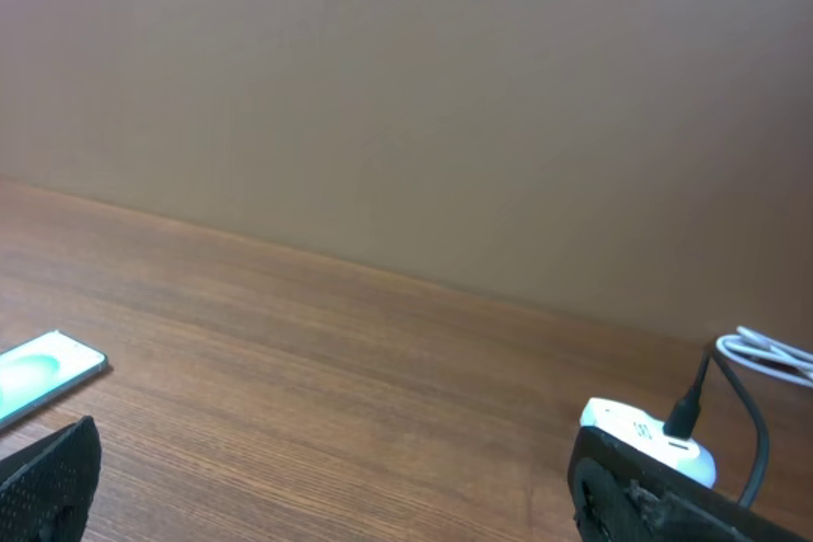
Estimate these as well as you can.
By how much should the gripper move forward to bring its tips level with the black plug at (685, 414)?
approx. 17.5 cm

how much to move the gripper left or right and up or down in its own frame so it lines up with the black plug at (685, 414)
right 22.5 cm and down 14.4 cm

